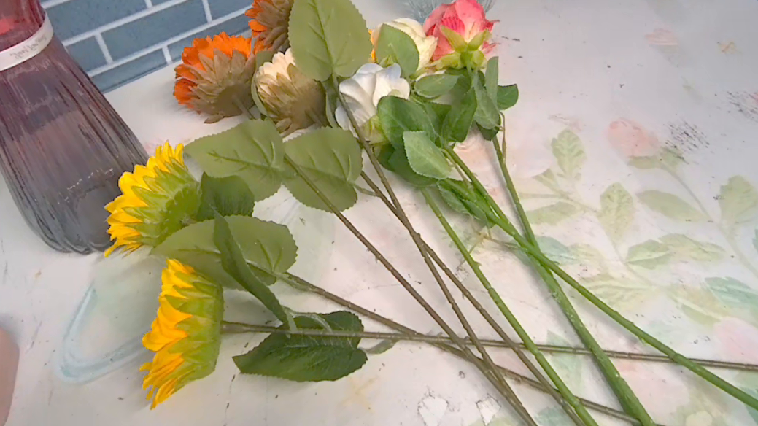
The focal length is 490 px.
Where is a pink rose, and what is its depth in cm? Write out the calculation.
Position in the image: (461, 20)
Opposite edges: (425, 32), (493, 23)
Size in the image = √((493 − 425)² + (32 − 23)²) = 69 px
True size ≈ 6.7 cm
Distance from the camera = focal length × true size ÷ size in the image = 490 × 6.7 ÷ 69 = 47.6 cm
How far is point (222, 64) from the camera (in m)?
0.445
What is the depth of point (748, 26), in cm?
55.5
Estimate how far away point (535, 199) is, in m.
0.410
